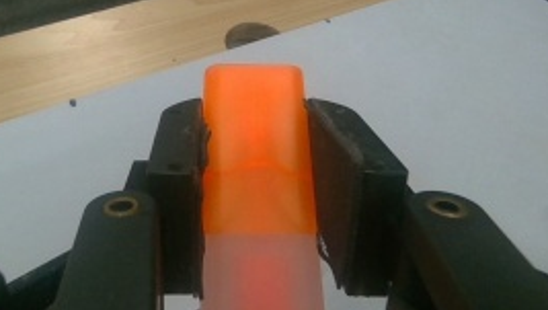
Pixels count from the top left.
How long would a straight line from the surface at (x=128, y=157) to the point located at (x=253, y=140) be?
18.0cm
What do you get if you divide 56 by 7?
56 divided by 7 is 8.
The point located at (x=253, y=140) — depth?
8.6cm
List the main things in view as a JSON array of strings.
["black gripper jaws", "orange translucent object", "white surface", "light wooden surface"]
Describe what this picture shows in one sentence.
A black two-fingered gripper is holding a translucent orange object with a paler pinkish lower part over a white surface, with light wood behind it.
From where this photo was taken, how far away is the surface at (x=386, y=128)?
29.7cm
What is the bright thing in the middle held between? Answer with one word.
Jaws
